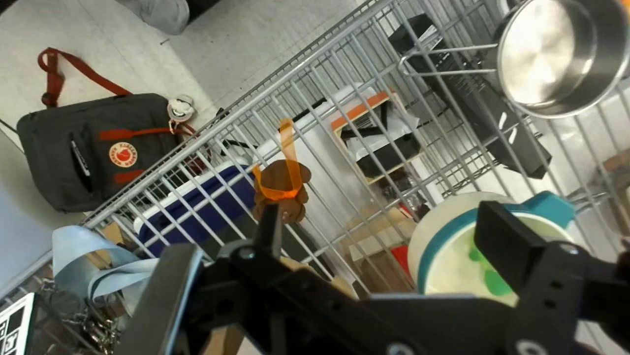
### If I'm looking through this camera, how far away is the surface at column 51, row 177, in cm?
Roughly 84.6 centimetres

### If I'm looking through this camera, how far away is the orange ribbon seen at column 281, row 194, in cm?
Roughly 28.8 centimetres

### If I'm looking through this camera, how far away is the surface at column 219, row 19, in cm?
Roughly 93.0 centimetres

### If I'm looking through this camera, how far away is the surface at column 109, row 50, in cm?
Roughly 90.2 centimetres

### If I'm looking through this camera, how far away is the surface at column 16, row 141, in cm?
Roughly 96.3 centimetres

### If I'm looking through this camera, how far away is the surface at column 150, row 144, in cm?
Roughly 90.5 centimetres

